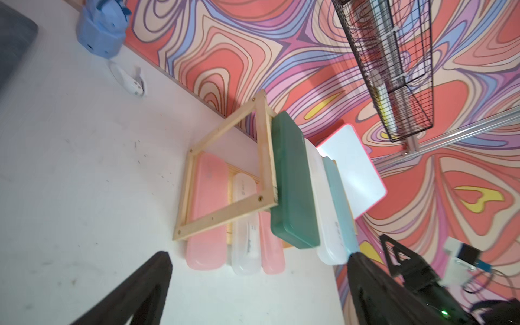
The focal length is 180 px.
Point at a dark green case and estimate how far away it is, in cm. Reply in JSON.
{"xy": [293, 217], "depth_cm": 20.2}
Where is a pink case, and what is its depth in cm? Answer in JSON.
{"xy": [206, 249], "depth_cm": 32.5}
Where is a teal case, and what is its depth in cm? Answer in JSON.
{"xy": [340, 201], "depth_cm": 38.7}
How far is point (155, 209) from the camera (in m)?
0.322
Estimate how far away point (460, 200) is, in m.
0.638
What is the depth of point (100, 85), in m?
0.329
